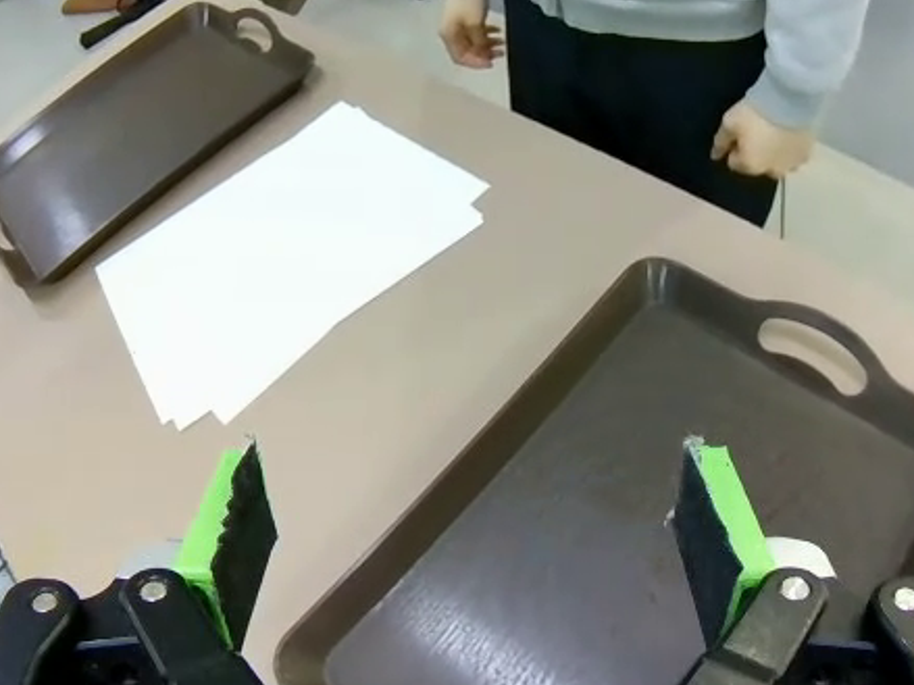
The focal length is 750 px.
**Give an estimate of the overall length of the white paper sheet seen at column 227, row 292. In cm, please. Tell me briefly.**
Around 32.6cm long.

